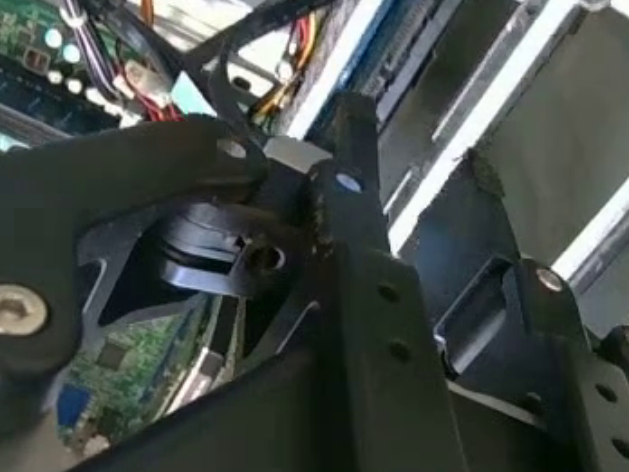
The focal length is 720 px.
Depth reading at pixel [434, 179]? 8in.
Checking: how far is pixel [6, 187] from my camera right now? 3in.
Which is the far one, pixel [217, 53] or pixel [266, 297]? Pixel [217, 53].
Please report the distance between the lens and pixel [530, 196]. 11in.
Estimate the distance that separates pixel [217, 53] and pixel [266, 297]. 8in.
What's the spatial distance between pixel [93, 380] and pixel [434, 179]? 13in.
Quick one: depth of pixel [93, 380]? 18in.
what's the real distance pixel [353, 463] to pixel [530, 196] 9in.
